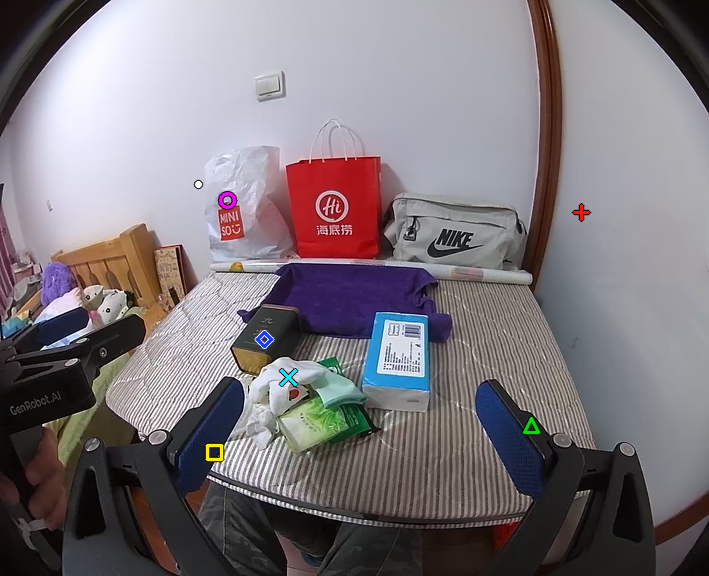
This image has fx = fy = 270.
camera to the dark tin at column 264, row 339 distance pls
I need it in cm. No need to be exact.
41 cm.
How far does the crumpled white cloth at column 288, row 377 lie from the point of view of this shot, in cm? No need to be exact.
31 cm.
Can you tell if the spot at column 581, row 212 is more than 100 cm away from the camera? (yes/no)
No.
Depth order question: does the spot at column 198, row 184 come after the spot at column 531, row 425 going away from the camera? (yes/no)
Yes.
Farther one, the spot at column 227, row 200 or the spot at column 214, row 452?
The spot at column 227, row 200.
